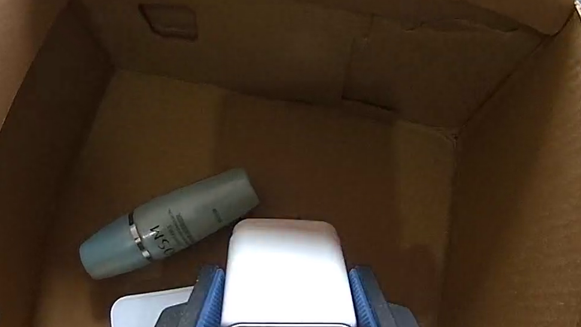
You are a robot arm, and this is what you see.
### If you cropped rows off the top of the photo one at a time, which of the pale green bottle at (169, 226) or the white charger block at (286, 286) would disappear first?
The pale green bottle

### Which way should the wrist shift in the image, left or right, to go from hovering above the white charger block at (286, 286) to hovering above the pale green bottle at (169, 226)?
Left

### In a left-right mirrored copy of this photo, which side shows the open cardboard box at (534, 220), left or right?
Left

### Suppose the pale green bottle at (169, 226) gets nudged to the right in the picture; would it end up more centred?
Yes

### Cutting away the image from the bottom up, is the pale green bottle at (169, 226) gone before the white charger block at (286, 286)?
No

